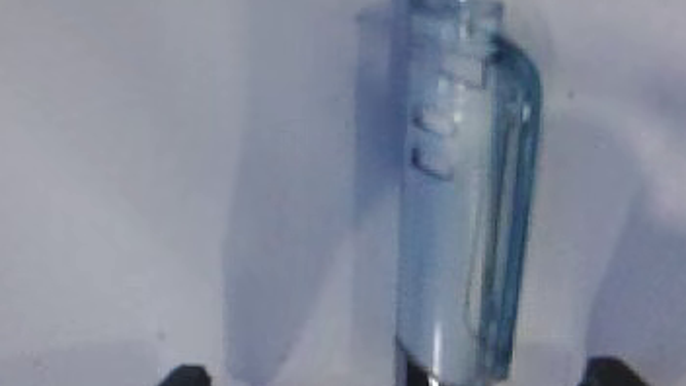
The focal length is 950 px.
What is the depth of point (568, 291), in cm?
12.1
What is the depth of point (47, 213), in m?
0.127
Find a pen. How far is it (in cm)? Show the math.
Position in the image: (472, 119)
Endpoints: (398, 284), (519, 290)
Apparent size = sqrt((519 - 398)^2 + (290 - 284)^2) = 121 px
Real size ≈ 1.5 cm
Distance from the camera = focal length * real size / apparent size = 950 * 1.5 / 121 = 11.8 cm
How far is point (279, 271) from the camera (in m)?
0.125
